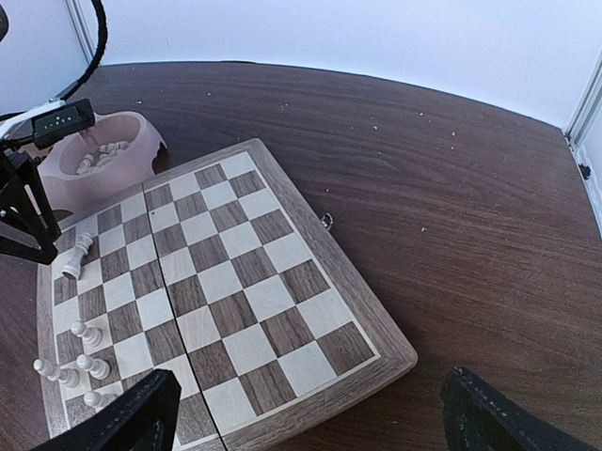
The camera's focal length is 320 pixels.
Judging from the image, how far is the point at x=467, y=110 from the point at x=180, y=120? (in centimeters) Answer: roughly 44.9cm
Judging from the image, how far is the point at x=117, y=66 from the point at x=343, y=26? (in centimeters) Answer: roughly 58.5cm
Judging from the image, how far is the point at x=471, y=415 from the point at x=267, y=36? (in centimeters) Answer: roughly 63.7cm
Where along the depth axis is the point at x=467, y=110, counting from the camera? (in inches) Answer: It's 17.5in away.
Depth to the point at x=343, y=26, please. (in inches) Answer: Close to 19.1in.
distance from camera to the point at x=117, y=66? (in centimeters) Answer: 65.9cm, roughly.
